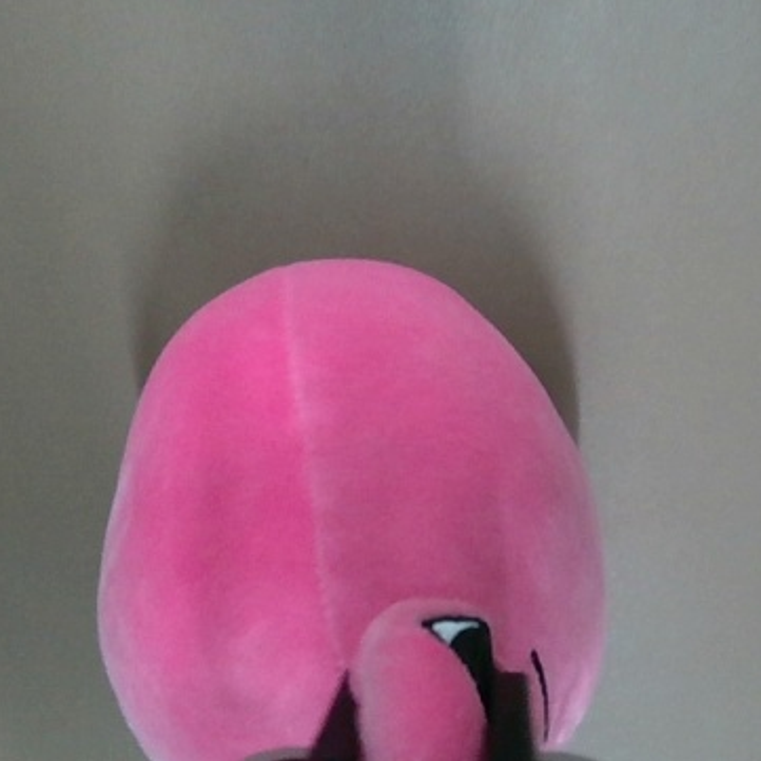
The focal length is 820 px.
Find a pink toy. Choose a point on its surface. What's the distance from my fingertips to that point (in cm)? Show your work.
Where the fingertips would meet: at (435, 754), depth ≈ 16.4 cm
Pink toy: at (350, 469), depth ≈ 20.1 cm
Ahead = object depth − fingertip depth = 20.1 − 16.4 = 3.7 cm
Right of the fingertips ≈ -2.3 cm
Down from the fingertips ≈ -5.6 cm
Distance = √(ahead² + right² + down²) = √(3.7² + (-2.3)² + (-5.6)²) = 7.1 cm
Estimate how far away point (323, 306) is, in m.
0.224
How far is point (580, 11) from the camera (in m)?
0.233
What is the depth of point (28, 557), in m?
0.305
